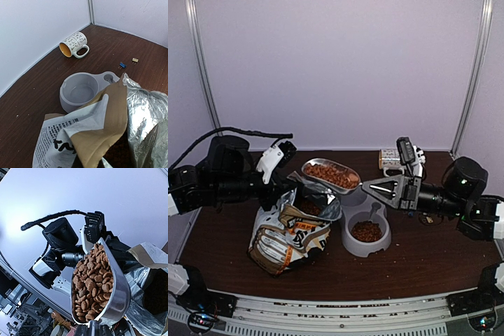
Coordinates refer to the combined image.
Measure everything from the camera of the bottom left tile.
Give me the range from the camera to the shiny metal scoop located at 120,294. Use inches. About 3.8 in.
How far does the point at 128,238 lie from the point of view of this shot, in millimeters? Roughly 730 mm.
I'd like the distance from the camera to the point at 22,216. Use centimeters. Roughly 70.2 cm from the viewpoint.
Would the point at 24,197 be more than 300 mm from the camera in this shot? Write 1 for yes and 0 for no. 1
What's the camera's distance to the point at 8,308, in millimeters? The camera is 3675 mm from the point at 8,308.
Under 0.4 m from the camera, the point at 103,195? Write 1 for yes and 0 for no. 0
